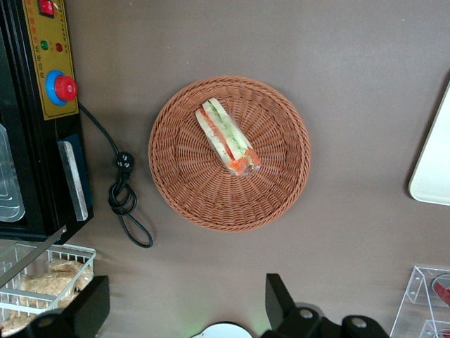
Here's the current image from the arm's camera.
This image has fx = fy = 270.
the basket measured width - 29.4 cm.
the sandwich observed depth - 44.2 cm.
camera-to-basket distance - 53.0 cm.
